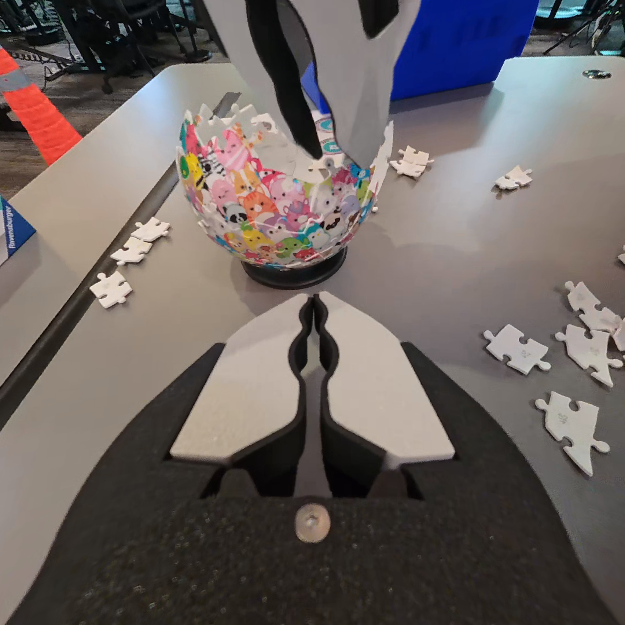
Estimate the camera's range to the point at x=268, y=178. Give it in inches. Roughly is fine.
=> 6 inches.
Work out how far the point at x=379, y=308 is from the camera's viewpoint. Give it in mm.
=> 216 millimeters.
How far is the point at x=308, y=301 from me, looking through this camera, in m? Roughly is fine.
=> 0.12 meters.
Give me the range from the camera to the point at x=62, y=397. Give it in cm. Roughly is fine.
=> 19 centimeters.
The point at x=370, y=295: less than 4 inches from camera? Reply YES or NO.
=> NO.
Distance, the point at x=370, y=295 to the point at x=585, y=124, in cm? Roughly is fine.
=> 37 centimeters.
